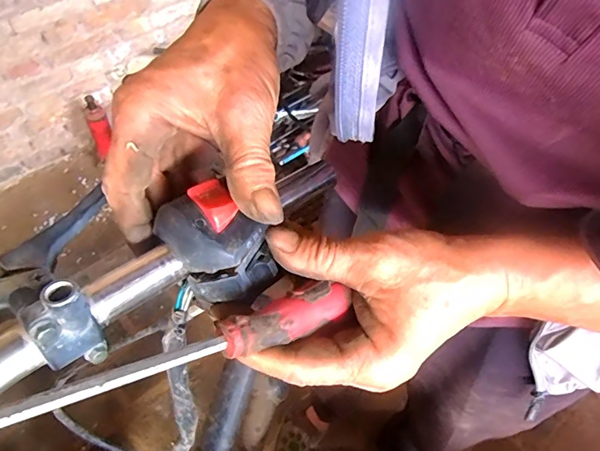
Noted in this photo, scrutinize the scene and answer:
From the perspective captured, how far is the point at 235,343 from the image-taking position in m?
0.19

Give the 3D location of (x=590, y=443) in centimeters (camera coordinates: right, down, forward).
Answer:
(74.9, 56.2, 109.4)

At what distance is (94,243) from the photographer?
1531 mm

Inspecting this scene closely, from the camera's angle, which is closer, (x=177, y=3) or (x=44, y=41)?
(x=44, y=41)

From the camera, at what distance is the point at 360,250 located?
219 millimetres

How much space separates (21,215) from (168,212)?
1.59 metres

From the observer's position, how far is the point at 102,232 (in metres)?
1.55

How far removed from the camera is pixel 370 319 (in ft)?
0.70

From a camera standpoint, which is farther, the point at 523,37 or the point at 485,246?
the point at 485,246

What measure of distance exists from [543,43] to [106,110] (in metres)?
1.64

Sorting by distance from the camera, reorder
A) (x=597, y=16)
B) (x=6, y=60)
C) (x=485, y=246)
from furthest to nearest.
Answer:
(x=6, y=60) > (x=485, y=246) > (x=597, y=16)

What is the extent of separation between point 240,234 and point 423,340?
105 mm

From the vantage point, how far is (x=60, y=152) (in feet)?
5.48

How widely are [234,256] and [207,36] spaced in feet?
0.37

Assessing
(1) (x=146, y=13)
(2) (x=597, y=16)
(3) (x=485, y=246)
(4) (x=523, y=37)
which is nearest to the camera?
(2) (x=597, y=16)

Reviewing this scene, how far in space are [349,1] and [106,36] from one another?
1645mm

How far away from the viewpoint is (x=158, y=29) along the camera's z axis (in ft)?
5.40

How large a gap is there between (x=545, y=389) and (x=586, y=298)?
0.689ft

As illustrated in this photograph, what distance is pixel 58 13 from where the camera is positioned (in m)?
1.41

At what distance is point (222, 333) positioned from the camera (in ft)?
0.64

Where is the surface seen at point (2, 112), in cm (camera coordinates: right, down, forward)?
(-98.0, -36.7, 146.0)

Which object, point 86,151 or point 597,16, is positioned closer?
point 597,16

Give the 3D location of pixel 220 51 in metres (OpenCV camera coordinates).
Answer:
(-0.040, -0.087, 0.226)
